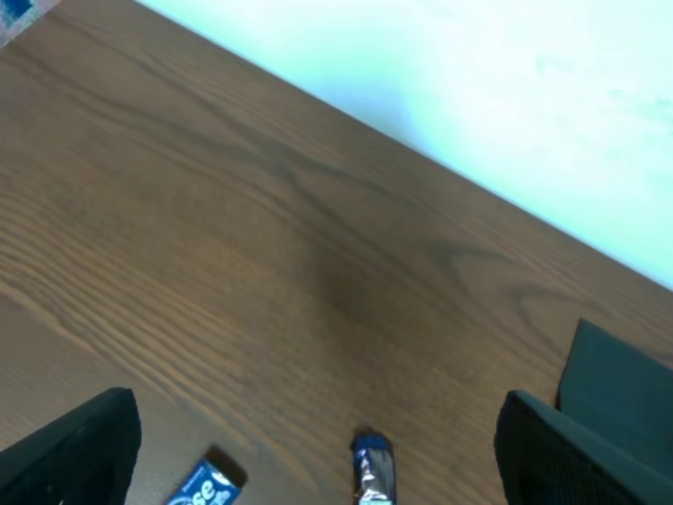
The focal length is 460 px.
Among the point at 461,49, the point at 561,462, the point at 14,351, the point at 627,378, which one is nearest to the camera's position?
the point at 561,462

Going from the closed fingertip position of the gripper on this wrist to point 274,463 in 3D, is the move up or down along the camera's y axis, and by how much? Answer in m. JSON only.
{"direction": "down", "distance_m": 0.139}

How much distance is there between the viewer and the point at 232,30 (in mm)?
515

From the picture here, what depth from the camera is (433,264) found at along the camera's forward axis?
0.468 m

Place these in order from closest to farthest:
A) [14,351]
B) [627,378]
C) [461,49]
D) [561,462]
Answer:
[561,462] < [14,351] < [461,49] < [627,378]

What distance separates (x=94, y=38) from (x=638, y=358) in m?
0.680

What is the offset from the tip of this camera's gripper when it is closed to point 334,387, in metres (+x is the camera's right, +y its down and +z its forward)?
(0.003, 0.086, 0.308)

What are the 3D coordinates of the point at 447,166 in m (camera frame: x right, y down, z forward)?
(0.127, -0.099, 0.527)

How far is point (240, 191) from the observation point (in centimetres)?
46.1

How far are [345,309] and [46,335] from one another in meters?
0.262

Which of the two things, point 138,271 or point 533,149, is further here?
point 533,149

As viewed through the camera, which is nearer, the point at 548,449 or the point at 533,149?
the point at 548,449

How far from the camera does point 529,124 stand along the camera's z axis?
447 millimetres

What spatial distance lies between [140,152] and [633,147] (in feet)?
1.546

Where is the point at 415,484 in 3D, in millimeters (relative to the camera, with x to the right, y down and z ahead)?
(66, 195, 384)

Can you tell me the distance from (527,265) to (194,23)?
470mm

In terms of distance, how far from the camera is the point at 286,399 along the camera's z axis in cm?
39.2

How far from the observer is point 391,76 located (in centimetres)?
47.2

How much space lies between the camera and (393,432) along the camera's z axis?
398 millimetres

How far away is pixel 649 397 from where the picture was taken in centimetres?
45.3

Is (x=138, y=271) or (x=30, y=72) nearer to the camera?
(x=138, y=271)

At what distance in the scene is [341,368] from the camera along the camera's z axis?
1.348 ft

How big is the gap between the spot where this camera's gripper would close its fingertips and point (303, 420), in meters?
0.313

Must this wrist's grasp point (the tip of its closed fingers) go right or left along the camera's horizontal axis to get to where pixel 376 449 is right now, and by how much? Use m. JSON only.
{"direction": "right", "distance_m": 0.038}

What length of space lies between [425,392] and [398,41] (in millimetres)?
330

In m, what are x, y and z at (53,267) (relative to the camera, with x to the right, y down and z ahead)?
(-0.256, 0.013, 0.397)

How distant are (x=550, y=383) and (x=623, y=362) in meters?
0.085
